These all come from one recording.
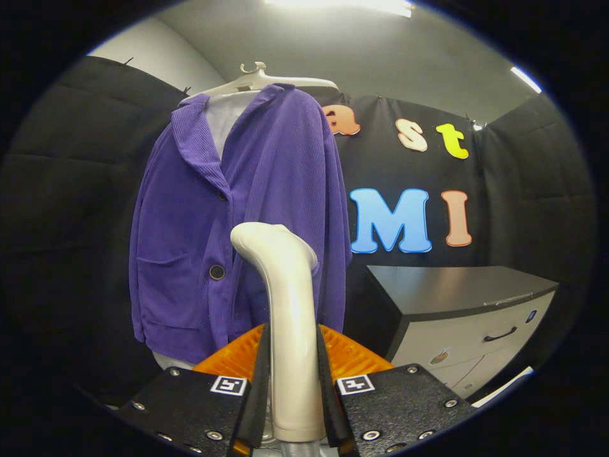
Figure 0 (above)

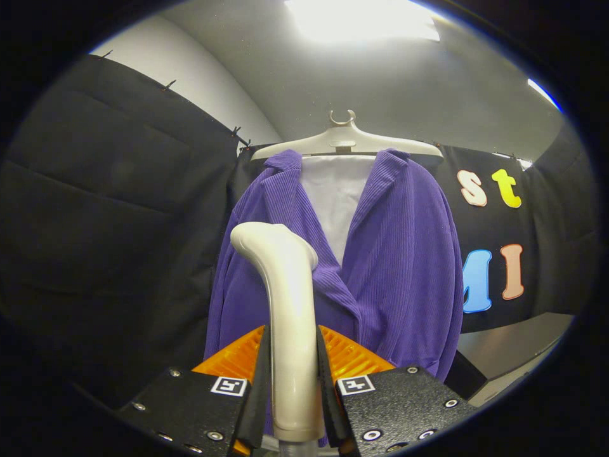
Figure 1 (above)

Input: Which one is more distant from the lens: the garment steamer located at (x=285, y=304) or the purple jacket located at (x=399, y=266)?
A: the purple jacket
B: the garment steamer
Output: A
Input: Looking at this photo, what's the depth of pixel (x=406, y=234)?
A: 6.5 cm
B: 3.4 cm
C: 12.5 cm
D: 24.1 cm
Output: D
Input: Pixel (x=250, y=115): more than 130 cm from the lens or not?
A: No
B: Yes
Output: B
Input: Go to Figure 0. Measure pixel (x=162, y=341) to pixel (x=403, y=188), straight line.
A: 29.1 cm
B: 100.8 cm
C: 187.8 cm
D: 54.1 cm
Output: B
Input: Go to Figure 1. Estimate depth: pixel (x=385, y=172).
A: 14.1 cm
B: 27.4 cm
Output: B
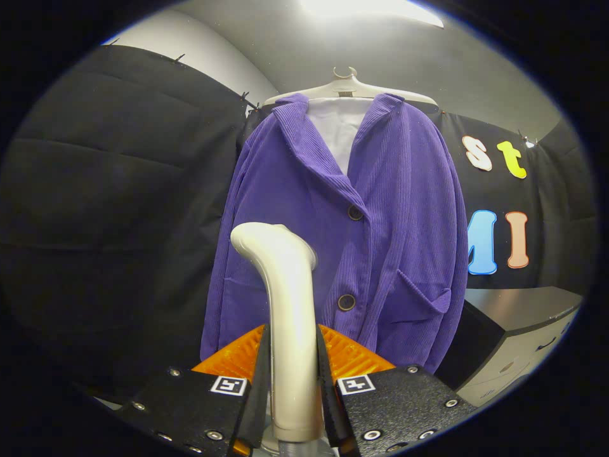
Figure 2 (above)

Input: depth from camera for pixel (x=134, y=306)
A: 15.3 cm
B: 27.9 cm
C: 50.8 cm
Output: C
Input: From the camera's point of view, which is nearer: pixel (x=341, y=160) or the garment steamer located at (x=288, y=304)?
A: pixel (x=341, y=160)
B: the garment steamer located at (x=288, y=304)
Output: B
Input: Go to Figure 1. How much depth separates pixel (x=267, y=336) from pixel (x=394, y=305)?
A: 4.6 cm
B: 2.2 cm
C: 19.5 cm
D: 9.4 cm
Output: D
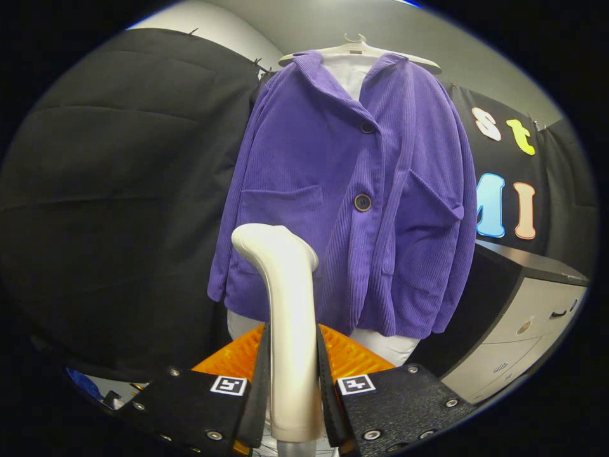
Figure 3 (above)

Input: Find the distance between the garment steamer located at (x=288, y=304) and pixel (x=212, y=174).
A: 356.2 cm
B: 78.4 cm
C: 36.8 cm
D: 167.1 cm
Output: B
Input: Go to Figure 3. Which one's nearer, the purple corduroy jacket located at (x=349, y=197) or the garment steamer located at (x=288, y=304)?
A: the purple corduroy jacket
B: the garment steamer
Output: B
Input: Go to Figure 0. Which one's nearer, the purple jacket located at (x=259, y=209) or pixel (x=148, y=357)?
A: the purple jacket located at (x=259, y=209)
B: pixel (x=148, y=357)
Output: A
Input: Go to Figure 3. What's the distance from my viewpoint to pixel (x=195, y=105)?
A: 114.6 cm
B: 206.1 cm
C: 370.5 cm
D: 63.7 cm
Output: D
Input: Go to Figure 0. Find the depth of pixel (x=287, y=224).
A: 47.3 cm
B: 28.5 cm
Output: B
